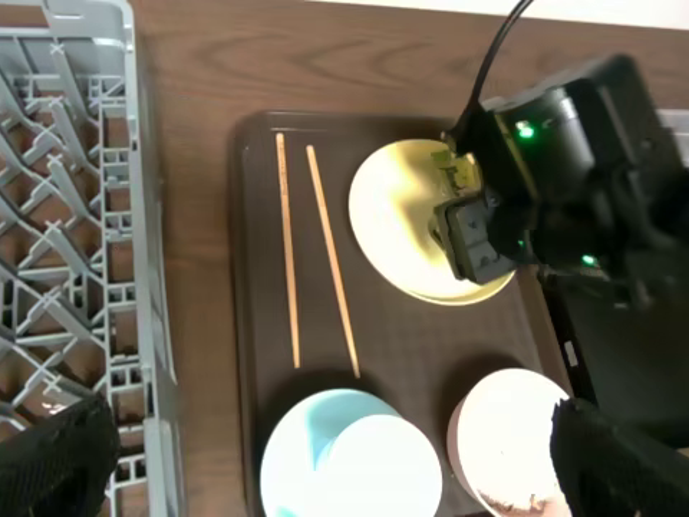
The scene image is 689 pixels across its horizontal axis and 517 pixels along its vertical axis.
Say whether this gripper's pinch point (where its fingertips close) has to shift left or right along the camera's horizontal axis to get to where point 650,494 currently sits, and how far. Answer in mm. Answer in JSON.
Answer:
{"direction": "right", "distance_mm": 48}

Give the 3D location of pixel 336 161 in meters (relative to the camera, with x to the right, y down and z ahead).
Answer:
(-0.008, -0.101, 0.488)

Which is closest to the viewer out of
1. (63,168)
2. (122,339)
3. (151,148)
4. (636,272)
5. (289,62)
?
(636,272)

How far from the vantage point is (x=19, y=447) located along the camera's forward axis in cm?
7.3

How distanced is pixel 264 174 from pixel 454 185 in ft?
0.66

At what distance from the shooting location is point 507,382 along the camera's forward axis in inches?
15.79

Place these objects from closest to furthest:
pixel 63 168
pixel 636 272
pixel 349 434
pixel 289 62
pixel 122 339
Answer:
pixel 636 272, pixel 349 434, pixel 63 168, pixel 122 339, pixel 289 62

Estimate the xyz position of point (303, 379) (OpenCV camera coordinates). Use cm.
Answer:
(-3.5, 10.2, 39.4)

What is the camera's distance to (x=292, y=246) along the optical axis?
0.44 m

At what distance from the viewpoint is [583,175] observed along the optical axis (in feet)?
0.83

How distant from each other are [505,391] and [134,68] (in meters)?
0.41

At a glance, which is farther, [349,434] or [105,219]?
[105,219]

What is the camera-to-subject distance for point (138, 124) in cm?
34.7

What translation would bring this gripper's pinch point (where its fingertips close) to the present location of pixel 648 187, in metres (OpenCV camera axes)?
(0.158, -0.070, 0.144)

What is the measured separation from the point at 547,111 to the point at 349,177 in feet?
0.85

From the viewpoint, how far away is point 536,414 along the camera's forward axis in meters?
0.41

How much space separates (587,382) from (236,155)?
15.77 inches

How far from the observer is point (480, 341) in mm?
447

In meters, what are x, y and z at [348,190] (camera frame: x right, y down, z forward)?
(0.004, -0.070, 0.477)

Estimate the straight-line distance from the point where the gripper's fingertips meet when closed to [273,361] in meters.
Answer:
0.31

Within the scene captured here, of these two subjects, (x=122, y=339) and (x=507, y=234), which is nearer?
(x=507, y=234)

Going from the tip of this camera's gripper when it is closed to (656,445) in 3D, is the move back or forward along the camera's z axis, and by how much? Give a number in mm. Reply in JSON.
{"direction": "back", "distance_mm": 24}

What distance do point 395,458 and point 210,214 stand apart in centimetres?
26.9

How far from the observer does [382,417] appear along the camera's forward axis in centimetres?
31.1

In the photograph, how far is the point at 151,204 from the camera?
14.34 inches

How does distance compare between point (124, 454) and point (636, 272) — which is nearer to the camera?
point (636, 272)

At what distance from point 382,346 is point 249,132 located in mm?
252
